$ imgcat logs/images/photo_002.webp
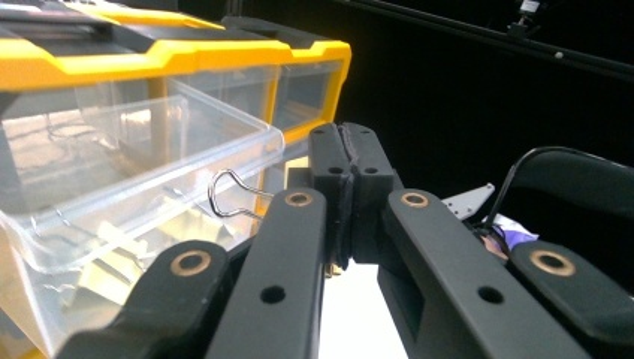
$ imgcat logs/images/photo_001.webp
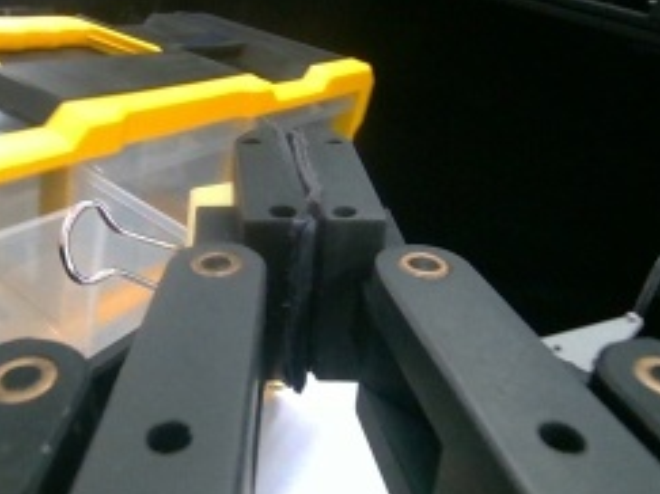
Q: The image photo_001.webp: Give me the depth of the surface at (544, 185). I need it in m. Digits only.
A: 1.315
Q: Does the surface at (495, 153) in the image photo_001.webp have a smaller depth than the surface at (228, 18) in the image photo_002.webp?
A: no
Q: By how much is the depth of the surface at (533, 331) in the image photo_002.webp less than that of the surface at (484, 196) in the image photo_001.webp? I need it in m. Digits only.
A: 1.324
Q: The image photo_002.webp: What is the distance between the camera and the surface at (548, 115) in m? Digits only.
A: 1.095
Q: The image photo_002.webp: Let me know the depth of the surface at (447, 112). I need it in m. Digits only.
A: 1.248
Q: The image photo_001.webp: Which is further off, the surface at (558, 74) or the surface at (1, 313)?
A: surface at (558, 74)
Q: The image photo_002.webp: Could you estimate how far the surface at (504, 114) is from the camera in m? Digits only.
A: 1.158
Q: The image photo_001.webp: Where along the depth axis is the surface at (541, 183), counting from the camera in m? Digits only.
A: 1.314
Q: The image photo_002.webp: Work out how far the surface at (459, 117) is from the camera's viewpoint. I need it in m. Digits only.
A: 1.234
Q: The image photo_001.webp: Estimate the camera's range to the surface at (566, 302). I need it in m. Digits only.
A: 1.374
